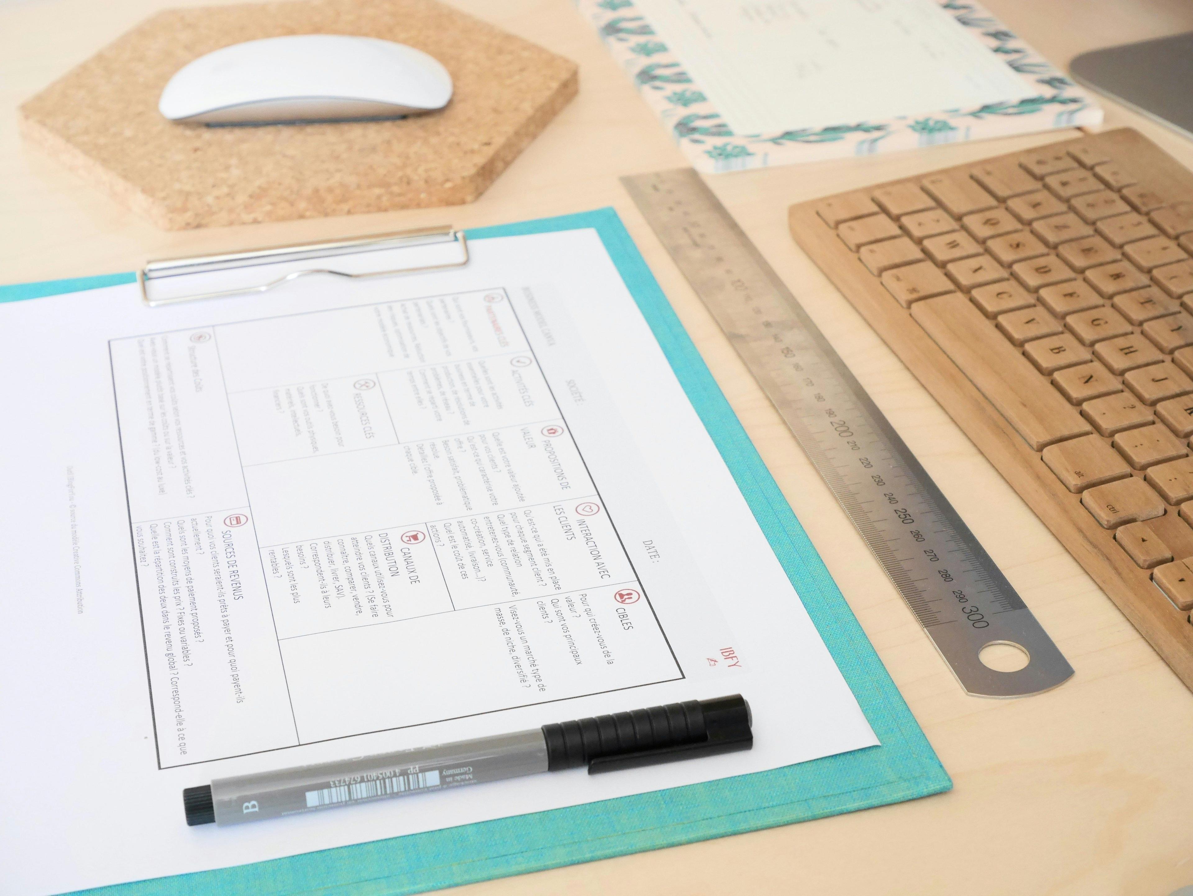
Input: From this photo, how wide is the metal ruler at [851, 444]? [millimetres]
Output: 25 mm.
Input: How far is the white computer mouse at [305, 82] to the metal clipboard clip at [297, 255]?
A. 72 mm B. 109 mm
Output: A
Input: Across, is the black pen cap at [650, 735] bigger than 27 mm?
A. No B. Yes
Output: A
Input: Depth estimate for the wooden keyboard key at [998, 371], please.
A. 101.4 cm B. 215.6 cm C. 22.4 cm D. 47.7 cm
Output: D
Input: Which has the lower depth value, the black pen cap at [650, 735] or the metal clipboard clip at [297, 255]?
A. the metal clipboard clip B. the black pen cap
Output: B
